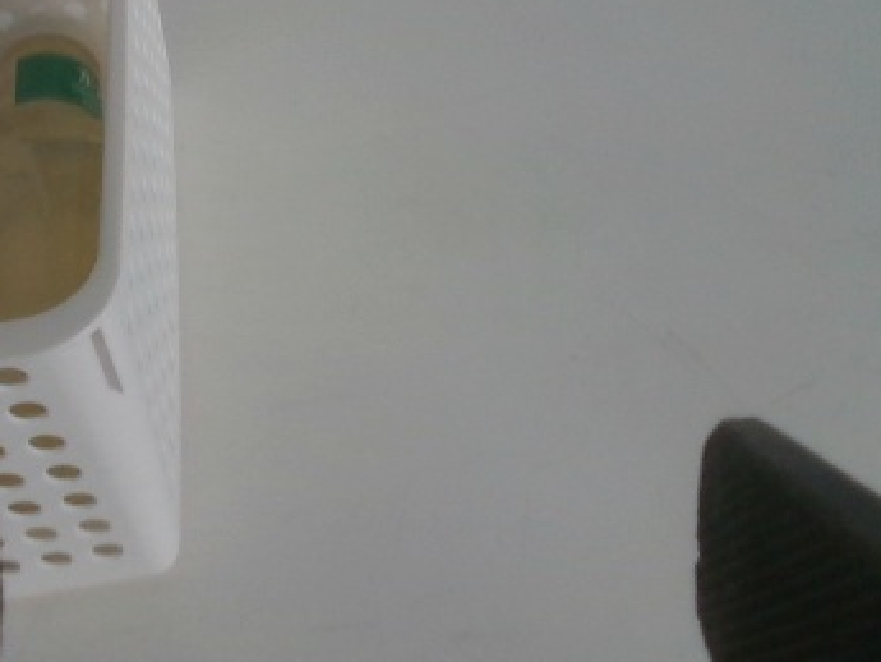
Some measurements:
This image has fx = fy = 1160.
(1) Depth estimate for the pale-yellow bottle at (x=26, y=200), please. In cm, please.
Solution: Around 40.2 cm.
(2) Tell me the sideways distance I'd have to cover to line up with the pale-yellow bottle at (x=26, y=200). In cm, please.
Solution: It's 10.6 cm to the left.
